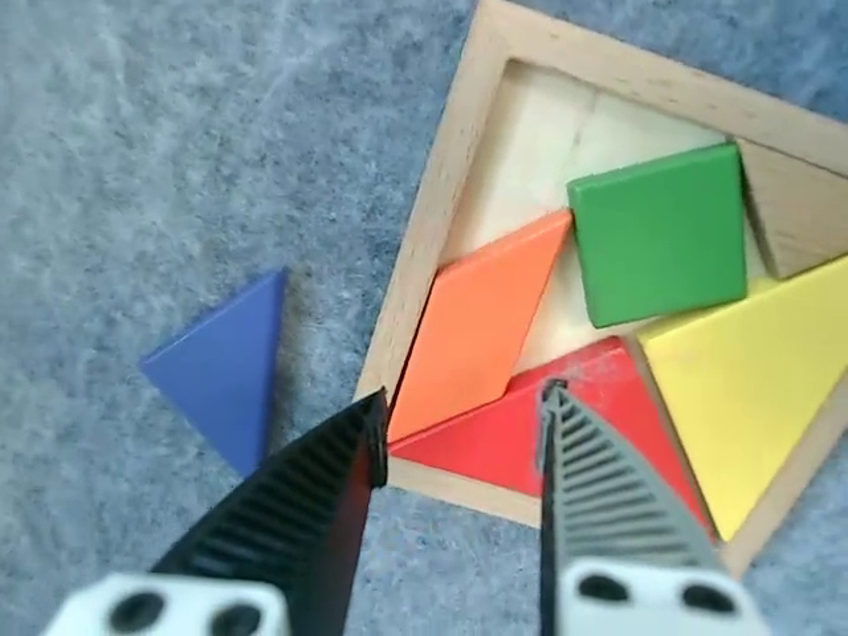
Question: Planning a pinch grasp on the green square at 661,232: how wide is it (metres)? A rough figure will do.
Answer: Just about 0.04 m.

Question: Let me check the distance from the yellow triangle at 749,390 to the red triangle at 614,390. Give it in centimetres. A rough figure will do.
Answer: I'd say 3 cm.

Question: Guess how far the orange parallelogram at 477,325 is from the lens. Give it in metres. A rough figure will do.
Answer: Around 0.14 m.

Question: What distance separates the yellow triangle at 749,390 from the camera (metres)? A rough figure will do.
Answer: The yellow triangle at 749,390 sits about 0.15 m away.

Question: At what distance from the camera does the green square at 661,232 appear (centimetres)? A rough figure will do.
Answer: About 13 cm from the camera.

